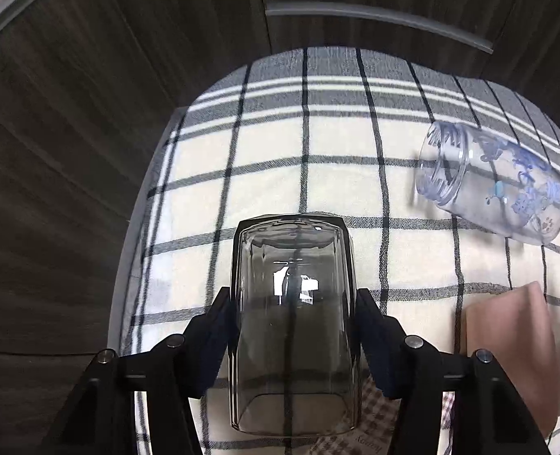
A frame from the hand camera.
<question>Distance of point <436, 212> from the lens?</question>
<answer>16.6 cm</answer>
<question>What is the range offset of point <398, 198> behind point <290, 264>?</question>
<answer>7.2 cm</answer>
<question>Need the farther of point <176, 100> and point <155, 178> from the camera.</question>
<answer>point <176, 100></answer>
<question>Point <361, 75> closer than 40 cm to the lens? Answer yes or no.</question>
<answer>yes</answer>
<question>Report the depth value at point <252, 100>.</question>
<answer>22.2 cm</answer>
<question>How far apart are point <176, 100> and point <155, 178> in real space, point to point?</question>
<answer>72.4 cm</answer>
